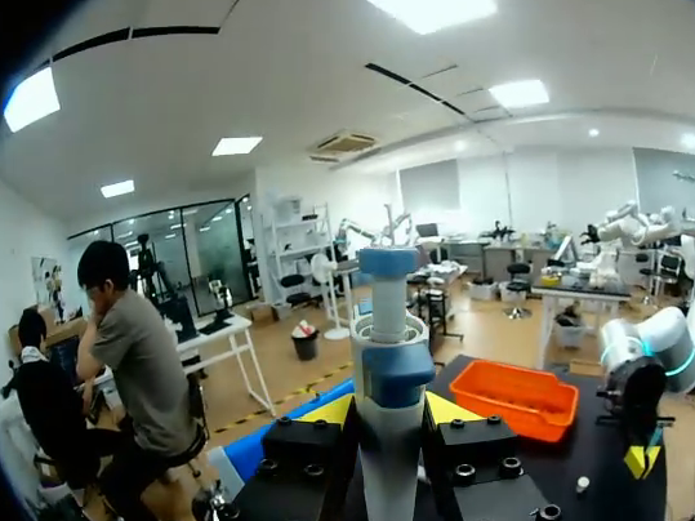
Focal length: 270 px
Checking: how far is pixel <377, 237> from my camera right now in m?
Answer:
around 2.99 metres
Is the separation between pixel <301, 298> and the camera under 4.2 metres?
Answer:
yes
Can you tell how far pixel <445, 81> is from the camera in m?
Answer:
around 2.18 metres
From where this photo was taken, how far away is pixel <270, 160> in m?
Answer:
around 4.35 metres
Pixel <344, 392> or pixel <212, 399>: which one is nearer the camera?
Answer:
pixel <344, 392>
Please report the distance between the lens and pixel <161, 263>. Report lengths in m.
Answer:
around 2.46 metres
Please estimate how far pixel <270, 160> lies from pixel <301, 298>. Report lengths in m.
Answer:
around 2.58 metres
